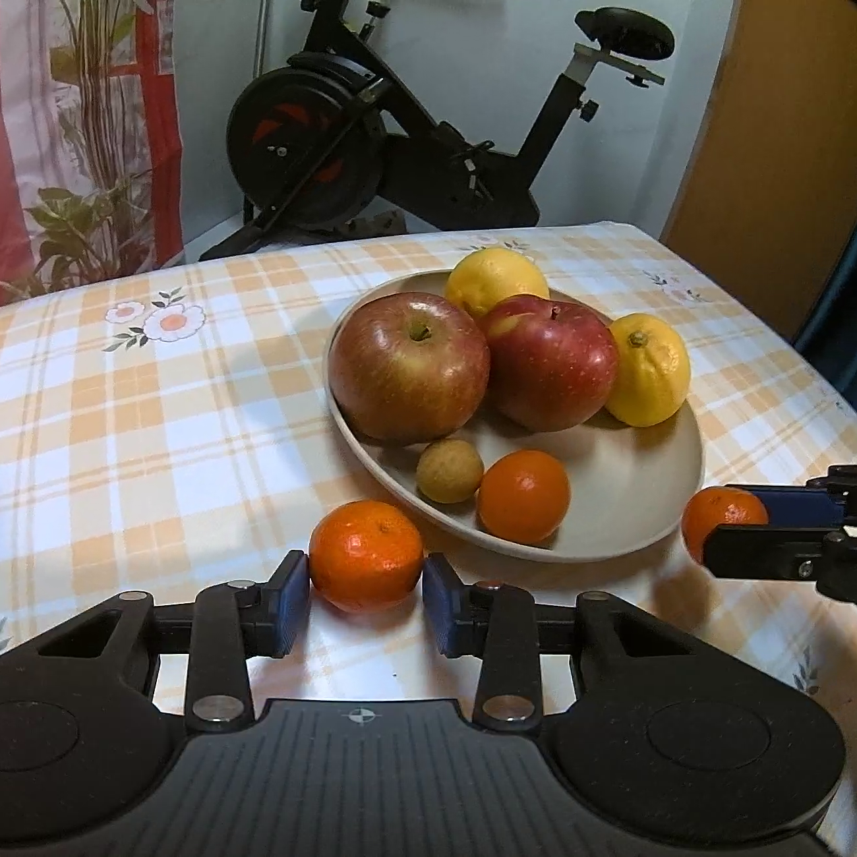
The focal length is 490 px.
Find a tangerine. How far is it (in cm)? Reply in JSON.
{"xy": [366, 556], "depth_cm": 14.9}
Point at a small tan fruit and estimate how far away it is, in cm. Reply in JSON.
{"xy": [449, 470], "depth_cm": 18.4}
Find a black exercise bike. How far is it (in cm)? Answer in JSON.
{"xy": [373, 132], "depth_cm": 100.5}
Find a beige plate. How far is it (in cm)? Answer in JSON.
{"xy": [624, 520], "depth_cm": 19.5}
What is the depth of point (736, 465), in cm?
23.6
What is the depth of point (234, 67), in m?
1.080
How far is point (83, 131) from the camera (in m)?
0.511
